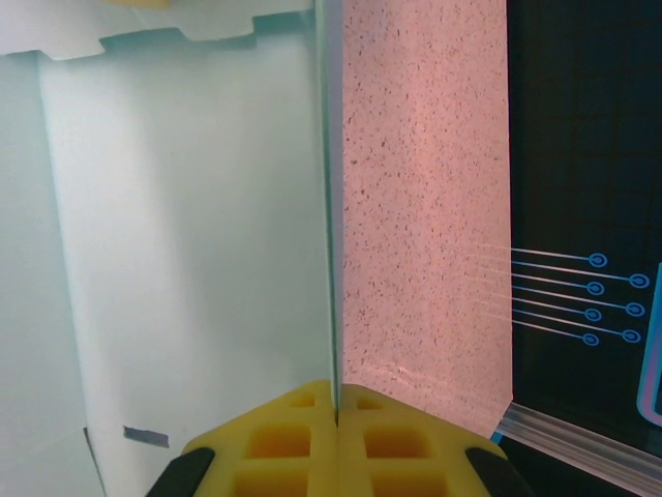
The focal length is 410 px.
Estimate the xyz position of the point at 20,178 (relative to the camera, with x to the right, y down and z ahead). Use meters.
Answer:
(-0.103, -0.024, 0.133)

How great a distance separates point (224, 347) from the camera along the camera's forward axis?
6.19 inches

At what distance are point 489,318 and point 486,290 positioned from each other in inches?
1.65

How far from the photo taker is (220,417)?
0.528 ft

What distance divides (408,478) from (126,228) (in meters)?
0.134

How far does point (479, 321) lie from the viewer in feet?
1.448

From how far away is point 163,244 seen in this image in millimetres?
152

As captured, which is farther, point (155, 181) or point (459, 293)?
point (459, 293)

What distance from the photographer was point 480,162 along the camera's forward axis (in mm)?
382

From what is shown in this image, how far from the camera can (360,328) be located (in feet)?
0.916

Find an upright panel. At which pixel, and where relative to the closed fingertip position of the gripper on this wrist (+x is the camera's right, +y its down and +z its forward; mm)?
[185,259], offset (-57, -32, 60)

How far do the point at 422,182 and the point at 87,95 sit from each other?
0.755 feet

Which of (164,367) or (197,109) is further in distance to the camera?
(164,367)

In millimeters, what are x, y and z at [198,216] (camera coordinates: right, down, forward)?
(-49, -13, 149)

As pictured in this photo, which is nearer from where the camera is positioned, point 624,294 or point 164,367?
point 164,367

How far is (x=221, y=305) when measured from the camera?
0.155 m

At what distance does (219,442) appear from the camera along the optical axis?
0.216ft

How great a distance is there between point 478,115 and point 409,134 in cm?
11.7
